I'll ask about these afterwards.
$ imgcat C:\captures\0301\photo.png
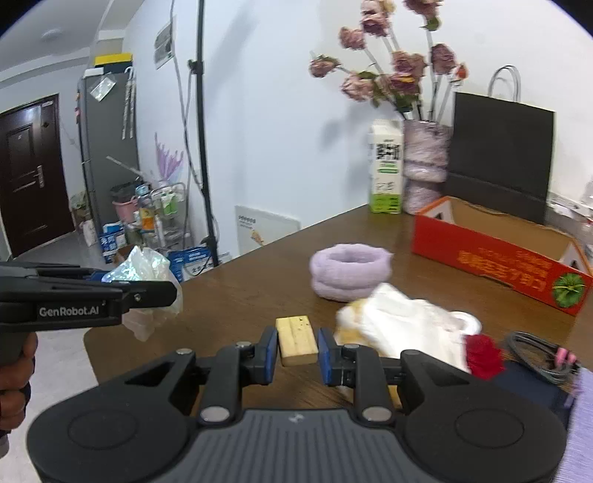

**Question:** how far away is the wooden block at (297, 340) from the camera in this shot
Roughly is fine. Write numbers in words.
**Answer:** five inches

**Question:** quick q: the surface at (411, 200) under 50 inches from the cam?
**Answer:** yes

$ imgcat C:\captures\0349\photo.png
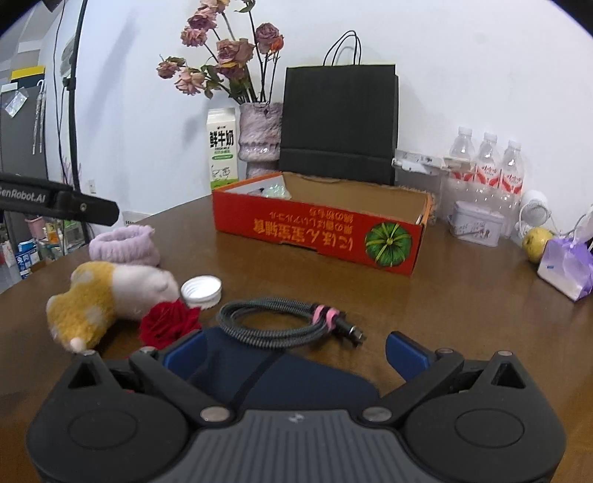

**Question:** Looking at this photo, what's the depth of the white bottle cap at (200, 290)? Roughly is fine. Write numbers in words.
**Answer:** ten inches

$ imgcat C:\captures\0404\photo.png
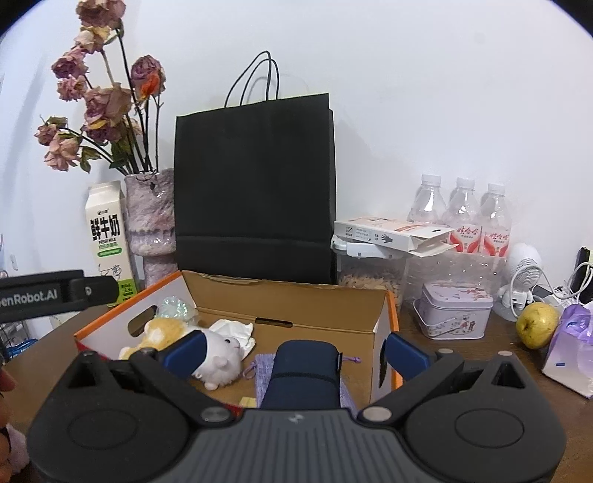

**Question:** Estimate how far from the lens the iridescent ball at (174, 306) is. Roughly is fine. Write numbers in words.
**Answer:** thirteen inches

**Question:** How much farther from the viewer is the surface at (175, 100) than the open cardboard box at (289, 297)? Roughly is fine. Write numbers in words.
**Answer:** three inches

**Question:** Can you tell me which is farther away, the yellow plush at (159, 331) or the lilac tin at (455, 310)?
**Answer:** the lilac tin

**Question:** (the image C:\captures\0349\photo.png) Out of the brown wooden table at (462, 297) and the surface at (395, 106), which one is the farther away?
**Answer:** the surface at (395, 106)

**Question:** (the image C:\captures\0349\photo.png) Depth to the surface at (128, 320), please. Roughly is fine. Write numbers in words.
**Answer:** nine inches

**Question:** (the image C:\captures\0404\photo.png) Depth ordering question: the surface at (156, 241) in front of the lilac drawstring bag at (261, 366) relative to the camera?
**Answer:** no

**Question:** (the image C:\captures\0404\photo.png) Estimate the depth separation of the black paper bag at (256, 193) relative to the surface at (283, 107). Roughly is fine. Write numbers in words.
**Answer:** two inches

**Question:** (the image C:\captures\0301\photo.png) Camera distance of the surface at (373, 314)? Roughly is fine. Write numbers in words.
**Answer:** seven inches

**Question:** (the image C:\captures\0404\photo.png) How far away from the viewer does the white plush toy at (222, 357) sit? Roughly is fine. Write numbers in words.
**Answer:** ten inches

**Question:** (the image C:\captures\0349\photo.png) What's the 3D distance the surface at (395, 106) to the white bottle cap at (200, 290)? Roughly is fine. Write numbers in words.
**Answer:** nineteen inches

